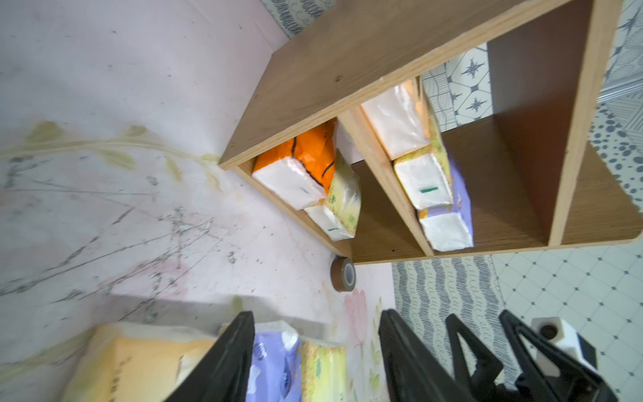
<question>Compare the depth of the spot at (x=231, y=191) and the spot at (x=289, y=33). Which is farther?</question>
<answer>the spot at (x=289, y=33)</answer>
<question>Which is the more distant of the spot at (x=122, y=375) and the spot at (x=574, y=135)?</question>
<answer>the spot at (x=574, y=135)</answer>
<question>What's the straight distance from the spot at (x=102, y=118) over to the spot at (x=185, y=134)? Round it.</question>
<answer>7 centimeters</answer>
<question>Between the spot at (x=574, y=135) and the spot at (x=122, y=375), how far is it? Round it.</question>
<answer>35 centimeters</answer>
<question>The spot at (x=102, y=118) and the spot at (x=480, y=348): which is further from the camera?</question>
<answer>the spot at (x=480, y=348)</answer>
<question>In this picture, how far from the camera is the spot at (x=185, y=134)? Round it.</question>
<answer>25 centimeters</answer>
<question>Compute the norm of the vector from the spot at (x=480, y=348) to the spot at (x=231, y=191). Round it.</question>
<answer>34 centimeters</answer>
